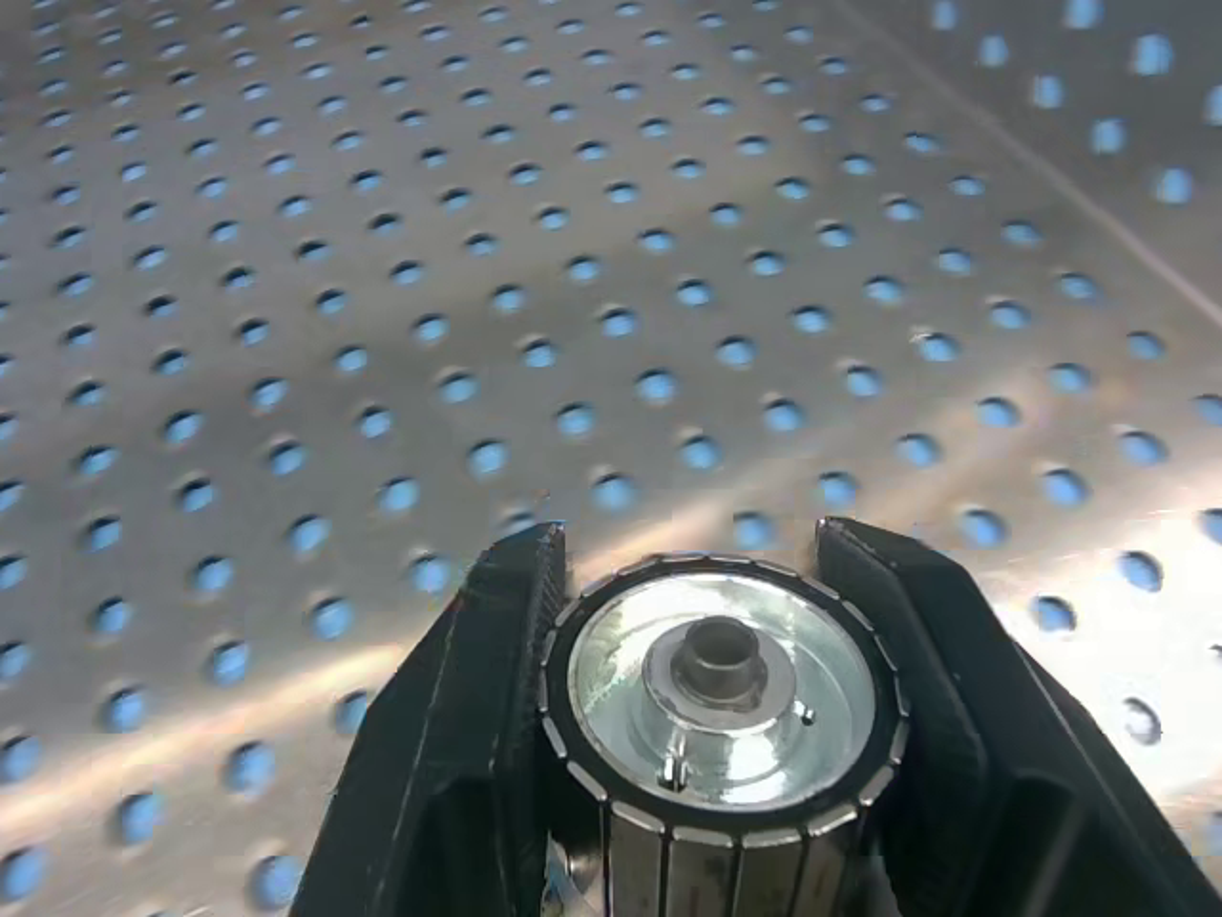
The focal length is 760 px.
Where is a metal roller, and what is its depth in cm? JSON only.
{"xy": [722, 705], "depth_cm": 6.9}
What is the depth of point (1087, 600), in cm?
12.0
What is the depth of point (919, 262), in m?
0.160
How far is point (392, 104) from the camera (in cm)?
19.8
